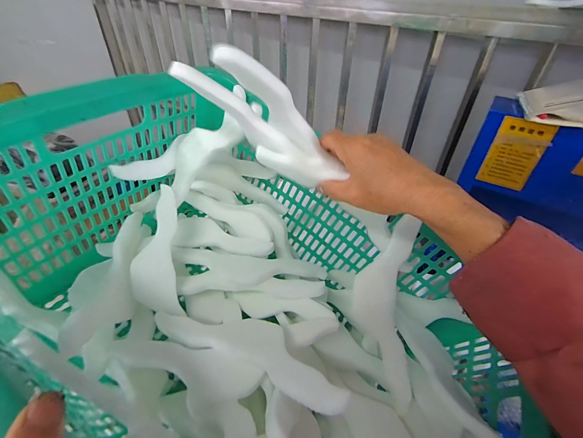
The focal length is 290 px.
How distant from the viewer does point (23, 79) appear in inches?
72.96

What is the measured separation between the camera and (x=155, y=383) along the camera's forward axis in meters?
0.340

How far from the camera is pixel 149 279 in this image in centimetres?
39.0

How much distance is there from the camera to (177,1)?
90.0 cm

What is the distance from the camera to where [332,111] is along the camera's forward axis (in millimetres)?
910

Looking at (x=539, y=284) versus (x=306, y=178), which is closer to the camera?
(x=539, y=284)

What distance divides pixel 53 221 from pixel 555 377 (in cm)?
53.8

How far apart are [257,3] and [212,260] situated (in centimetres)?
71.4

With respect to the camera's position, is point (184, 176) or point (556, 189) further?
point (556, 189)

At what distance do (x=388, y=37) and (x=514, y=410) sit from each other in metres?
0.708

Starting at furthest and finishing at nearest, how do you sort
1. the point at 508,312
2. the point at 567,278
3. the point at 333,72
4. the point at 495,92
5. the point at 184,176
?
the point at 333,72 > the point at 495,92 > the point at 184,176 > the point at 508,312 > the point at 567,278

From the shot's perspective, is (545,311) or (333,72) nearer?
(545,311)

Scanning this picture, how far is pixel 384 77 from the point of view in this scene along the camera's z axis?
713 millimetres

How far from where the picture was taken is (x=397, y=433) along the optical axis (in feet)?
1.022

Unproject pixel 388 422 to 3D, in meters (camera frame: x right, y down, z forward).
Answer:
(0.108, 0.227, 0.324)

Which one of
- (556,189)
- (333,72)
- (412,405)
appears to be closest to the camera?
(412,405)

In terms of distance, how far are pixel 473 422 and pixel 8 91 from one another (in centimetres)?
271.3

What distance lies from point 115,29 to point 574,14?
145.5cm

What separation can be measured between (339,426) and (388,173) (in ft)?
0.937

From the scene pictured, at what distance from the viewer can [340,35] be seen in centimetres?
75.3

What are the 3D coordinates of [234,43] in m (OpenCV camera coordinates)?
(-0.179, -0.555, 0.915)

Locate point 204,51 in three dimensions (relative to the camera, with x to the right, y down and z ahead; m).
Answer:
(-0.303, -0.582, 1.008)

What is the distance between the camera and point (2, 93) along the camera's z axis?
181.4 cm
